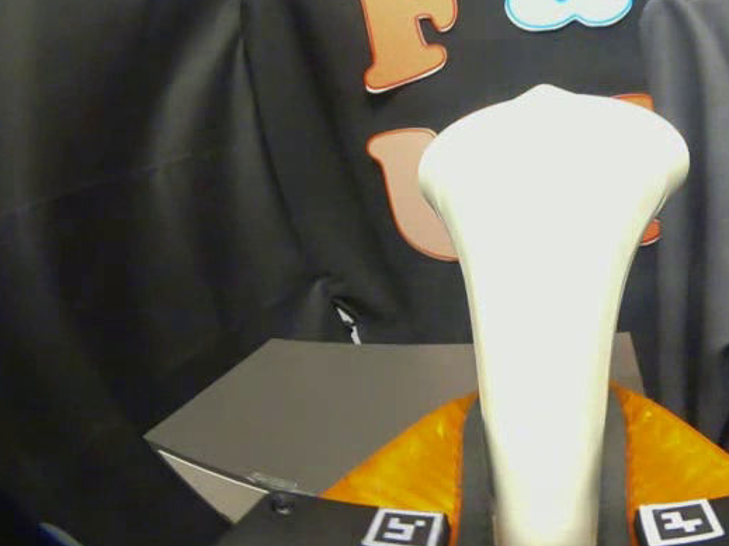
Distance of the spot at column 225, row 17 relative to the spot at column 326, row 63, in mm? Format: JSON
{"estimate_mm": 300}
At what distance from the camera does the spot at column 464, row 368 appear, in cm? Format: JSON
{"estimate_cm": 54.3}
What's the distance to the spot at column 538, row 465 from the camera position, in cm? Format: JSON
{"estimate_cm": 11.1}
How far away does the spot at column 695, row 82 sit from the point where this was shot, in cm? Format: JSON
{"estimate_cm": 18.5}
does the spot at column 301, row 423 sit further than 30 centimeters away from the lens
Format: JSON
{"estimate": true}
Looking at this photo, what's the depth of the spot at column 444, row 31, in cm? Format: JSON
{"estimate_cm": 77.3}
